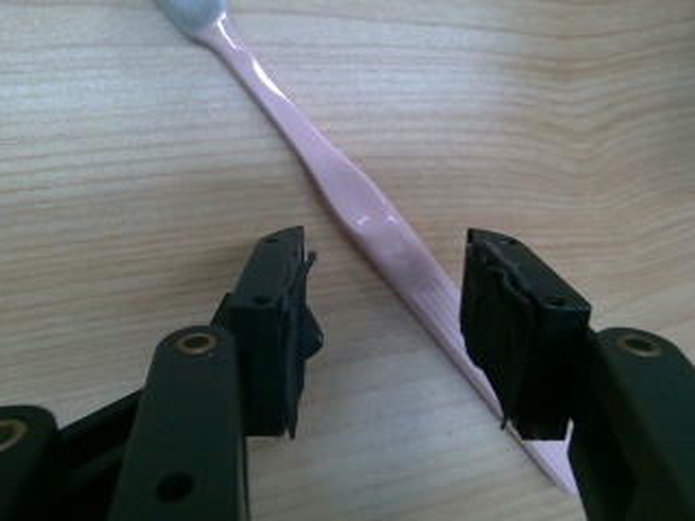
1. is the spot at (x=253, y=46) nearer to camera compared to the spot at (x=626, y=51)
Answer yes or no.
Yes.
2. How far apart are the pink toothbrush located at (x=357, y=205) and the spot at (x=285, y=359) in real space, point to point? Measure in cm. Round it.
About 5 cm.
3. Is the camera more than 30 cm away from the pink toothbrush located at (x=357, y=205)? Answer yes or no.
No.
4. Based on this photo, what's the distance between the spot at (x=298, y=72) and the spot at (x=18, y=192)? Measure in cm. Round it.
About 7 cm.
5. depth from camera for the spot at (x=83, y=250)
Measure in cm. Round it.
About 11 cm.
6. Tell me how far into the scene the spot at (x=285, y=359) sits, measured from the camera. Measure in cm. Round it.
About 8 cm.
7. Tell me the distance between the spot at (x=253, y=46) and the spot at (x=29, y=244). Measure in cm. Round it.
About 7 cm.
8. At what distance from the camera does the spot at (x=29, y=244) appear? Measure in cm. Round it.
About 10 cm.
